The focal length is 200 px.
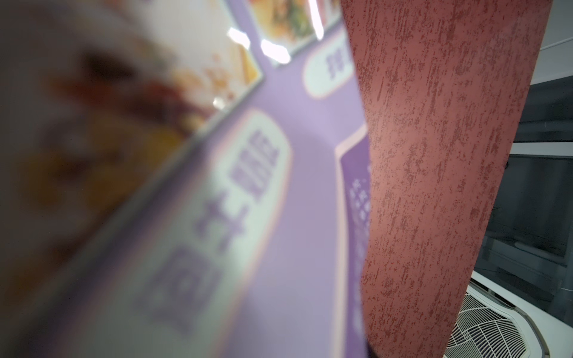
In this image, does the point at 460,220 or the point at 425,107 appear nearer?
the point at 425,107

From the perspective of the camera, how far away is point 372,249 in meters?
0.641

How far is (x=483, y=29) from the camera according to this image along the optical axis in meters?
0.578

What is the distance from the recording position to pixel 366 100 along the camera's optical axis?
0.570 m

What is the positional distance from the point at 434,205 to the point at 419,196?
6.4 cm

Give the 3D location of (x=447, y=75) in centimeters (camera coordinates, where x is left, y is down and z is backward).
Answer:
(-47.9, -27.0, -58.4)

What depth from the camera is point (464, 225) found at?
66.2 centimetres

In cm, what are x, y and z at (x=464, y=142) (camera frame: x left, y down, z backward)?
(-56.2, -9.5, -61.8)

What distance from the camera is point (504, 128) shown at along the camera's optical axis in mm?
627

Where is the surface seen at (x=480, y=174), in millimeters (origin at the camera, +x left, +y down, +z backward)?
(-631, -3, -640)

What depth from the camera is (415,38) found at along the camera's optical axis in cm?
56.2

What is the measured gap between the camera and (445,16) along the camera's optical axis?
56.2 cm

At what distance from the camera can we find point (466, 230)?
0.666 m

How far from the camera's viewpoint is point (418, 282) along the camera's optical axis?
2.224ft

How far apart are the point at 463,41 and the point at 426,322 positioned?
85.5 centimetres

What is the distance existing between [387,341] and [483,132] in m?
0.716

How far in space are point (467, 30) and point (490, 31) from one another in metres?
0.075

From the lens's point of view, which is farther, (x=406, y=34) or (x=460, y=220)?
(x=460, y=220)

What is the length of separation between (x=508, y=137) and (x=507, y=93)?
0.125 metres

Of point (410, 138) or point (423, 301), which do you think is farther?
point (423, 301)

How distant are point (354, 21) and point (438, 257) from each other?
733 millimetres
